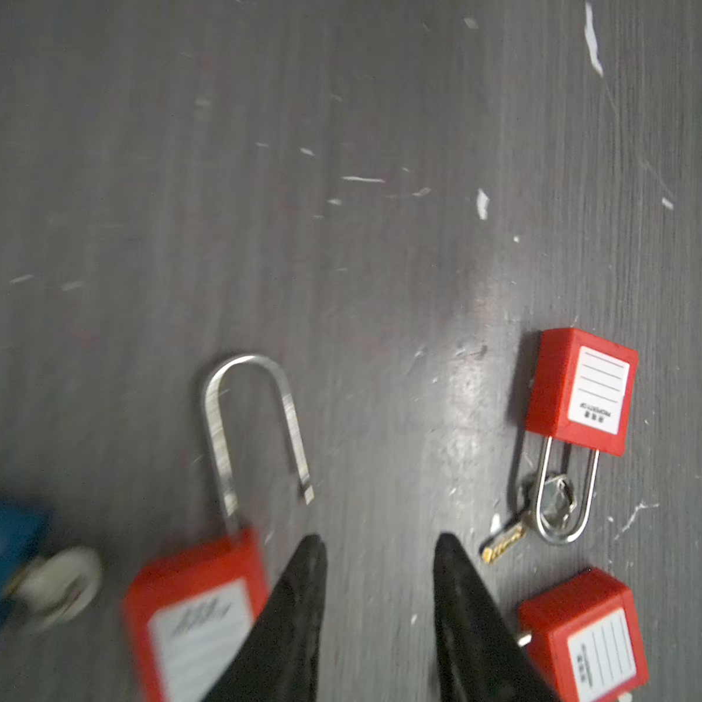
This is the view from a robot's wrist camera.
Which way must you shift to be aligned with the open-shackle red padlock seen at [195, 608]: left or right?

Looks like left.

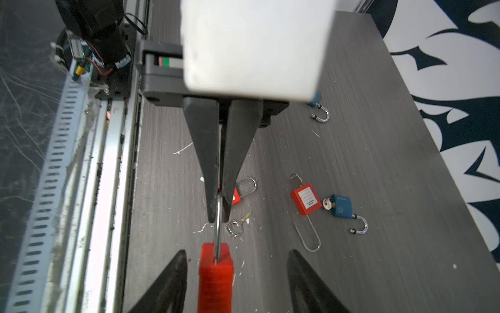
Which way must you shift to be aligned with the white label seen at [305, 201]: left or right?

Looks like right.

